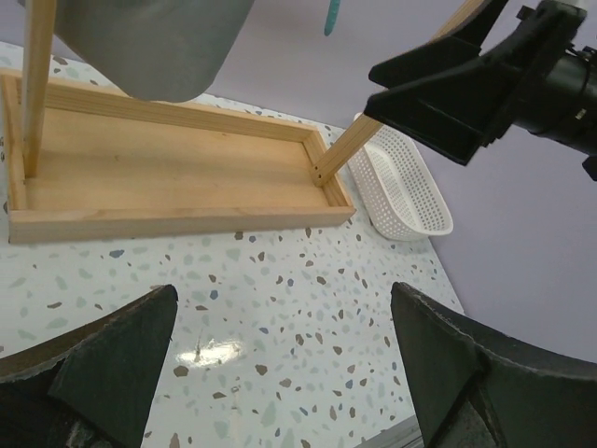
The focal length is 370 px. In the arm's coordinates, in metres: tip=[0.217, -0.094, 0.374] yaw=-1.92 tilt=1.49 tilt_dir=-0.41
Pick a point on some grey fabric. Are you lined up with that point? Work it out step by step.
Grey fabric: at (162, 50)
Spot straight below the gripper: (112, 415)
Gap right in the image ≈ -0.079 m (measured parallel to the ground, though from here the point appears right of the landing spot)
Gap up in the image ≈ 0.263 m
Image right, in the arm's axes = (cos(yaw), sin(yaw)) = (cos(-1.92), sin(-1.92)) = (-0.342, -0.940)
Image up, in the arm's axes = (-sin(yaw), cos(yaw)) = (0.940, -0.342)
Move = gap right × image right + gap up × image up = -0.079 × (-0.342, -0.940) + 0.263 × (0.940, -0.342) = (0.274, -0.016) m
New position = tip + move = (0.217, -0.094) + (0.274, -0.016) = (0.491, -0.110) m
Length of the move = √(0.274² + (-0.016)²) = 0.274 m
Lined up (within 0.02 m)? 0.274 ≥ 0.02, so no
